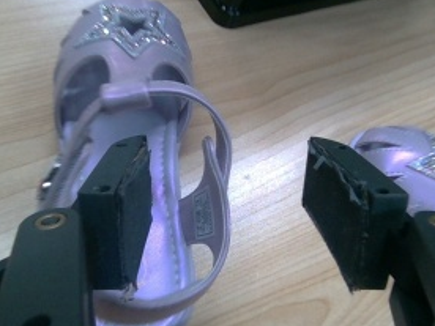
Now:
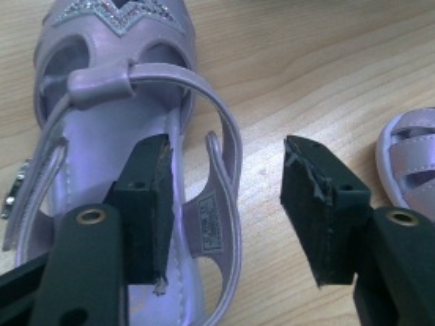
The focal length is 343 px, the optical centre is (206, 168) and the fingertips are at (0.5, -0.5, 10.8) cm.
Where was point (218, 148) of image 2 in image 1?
[213, 149]
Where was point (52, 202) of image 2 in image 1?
[68, 195]
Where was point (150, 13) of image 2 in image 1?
[157, 40]
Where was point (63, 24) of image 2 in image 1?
[85, 46]
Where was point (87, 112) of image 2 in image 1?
[111, 117]
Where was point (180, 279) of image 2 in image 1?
[176, 262]
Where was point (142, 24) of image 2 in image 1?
[151, 49]
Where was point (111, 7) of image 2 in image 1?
[125, 33]
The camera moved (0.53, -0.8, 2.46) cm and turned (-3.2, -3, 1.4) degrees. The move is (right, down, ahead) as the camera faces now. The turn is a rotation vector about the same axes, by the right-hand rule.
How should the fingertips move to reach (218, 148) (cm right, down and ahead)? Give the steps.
In image 1: (213, 149)
Lens distortion: small
Without the rotation = (213, 149) rotated by (3.2, 3, -1.4) degrees = (230, 129)
Disparity in y = 129 - 148 = -19 px
Pixels from centre = 129 - 168 = -39 px
Depth = (focal length * move down - pixels from centre * move ahead) / disparity = (343 * (-0.8) - (-39) * 2.46) / (-19) = (-274.4 - (-95.94)) / (-19) = -178.46 / (-19) = 9.4 cm
Right of the camera = (x - centre x) * depth / focal length = (218 - 206) * 9.4 / 343 = 0.3 cm
Down from the camera = (y - centre y) * depth / focal length = (148 - 168) * 9.4 / 343 = -0.5 cm
Offset = (right, down, depth) - fingertips = (0.3, -0.5, 9.4) - (0.5, -0.5, 10.8) = (-0.2, 0.0, -1.4) cm
If I closed now, would that point be between the fingertips? yes
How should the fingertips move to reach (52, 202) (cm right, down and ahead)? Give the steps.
In image 1: (68, 195)
Lens distortion: small
Without the rotation = (68, 195) rotated by (3.2, 3, -1.4) degrees = (89, 179)
Disparity in x = 89 - 52 = 37 px
Pixels from centre = 89 - 206 = -117 px
Depth = (focal length * move right - pixels from centre * move ahead) / disparity = (343 * 0.53 - (-117) * 2.46) / 37 = (181.79 - (-287.82)) / 37 = 469.61 / 37 = 12.7 cm
Right of the camera = (x - centre x) * depth / focal length = (52 - 206) * 12.7 / 343 = -5.7 cm
Down from the camera = (y - centre y) * depth / focal length = (202 - 168) * 12.7 / 343 = 1.3 cm
Offset = (right, down, depth) - fingertips = (-5.7, 1.3, 12.7) - (0.5, -0.5, 10.8) = (-6.2, 1.8, 1.9) cm
If I closed now, would that point be between the fingertips? no
